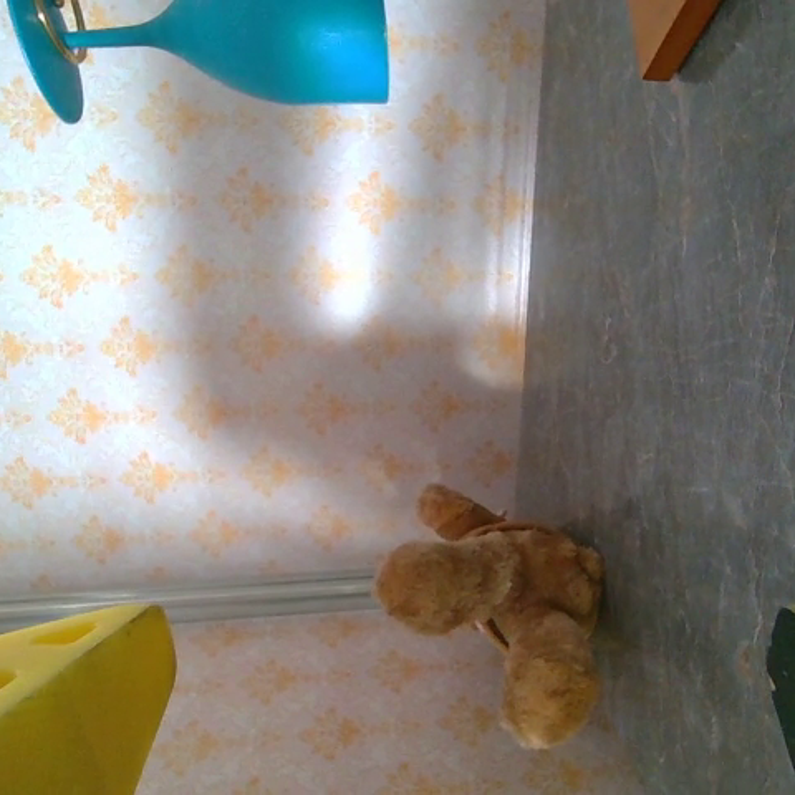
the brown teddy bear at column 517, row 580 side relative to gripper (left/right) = right
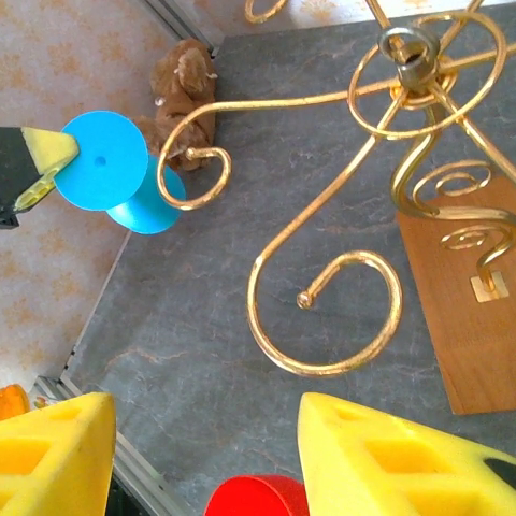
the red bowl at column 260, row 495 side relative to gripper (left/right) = right
